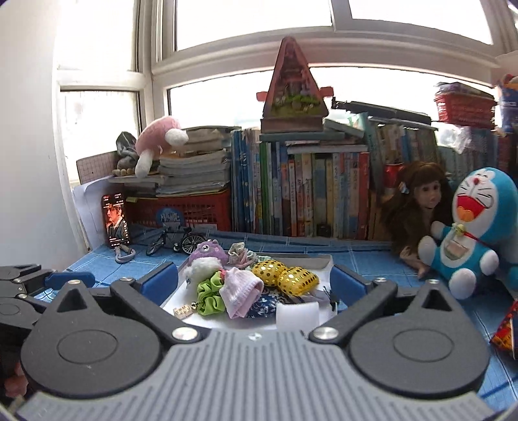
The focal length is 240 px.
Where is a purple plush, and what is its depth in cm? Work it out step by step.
Pixel: (207, 249)
Edges: (193, 251), (225, 251)
Size in pixels = 225 − 193 = 32 px
Physical size ≈ 6.9 cm
Depth = focal length × physical size / size in pixels = 240 × 6.9 / 32 = 51.8 cm
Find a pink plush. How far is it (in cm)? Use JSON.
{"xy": [162, 135], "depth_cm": 61.7}
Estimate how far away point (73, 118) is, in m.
0.521
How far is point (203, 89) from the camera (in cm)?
80.1
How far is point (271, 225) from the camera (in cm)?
65.9
